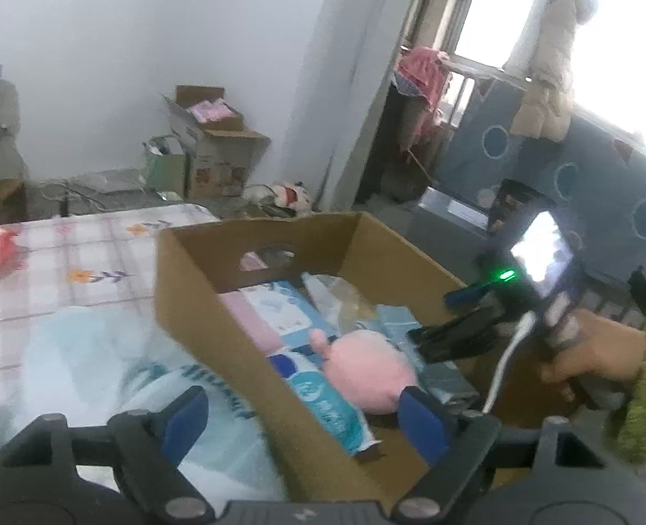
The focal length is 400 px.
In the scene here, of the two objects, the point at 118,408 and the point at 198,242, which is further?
the point at 198,242

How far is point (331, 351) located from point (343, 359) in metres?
0.017

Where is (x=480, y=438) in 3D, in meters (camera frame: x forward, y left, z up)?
(0.081, -0.038, -0.041)

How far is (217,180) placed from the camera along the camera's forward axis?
176.1cm

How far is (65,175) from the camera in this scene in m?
1.583

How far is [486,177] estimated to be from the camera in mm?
2217

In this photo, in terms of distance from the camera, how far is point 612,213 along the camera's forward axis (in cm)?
170.3

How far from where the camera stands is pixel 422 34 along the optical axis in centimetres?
241.4

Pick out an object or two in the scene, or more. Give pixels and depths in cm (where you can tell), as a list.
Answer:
- towel [398,318]: 44.3 cm
- cardboard box [215,327]: 28.3 cm
- pink plush toy [368,369]: 33.1 cm
- pink pack [247,315]
- pale blue plastic bag [114,364]: 21.5 cm

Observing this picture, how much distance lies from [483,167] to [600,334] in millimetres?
2182

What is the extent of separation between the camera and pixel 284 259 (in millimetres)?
479

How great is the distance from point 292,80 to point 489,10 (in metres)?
1.690

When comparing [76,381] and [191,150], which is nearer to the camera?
[76,381]

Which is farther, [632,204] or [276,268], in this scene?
[632,204]

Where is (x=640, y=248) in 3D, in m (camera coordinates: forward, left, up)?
(1.606, -1.705, 0.125)

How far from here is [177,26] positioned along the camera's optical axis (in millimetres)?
1542

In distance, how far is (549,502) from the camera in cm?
5.2

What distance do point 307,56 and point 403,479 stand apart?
1534 mm
